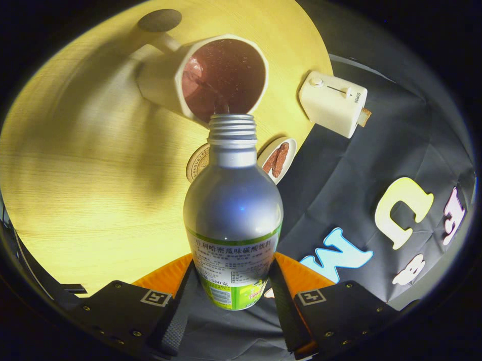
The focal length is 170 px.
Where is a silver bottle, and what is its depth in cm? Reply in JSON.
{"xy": [233, 211], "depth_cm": 7.8}
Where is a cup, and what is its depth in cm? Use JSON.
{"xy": [203, 80], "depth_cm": 15.0}
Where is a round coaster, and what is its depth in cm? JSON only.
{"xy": [199, 161], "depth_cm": 25.7}
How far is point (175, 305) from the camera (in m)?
0.063
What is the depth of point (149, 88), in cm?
9.9
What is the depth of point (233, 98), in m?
0.139
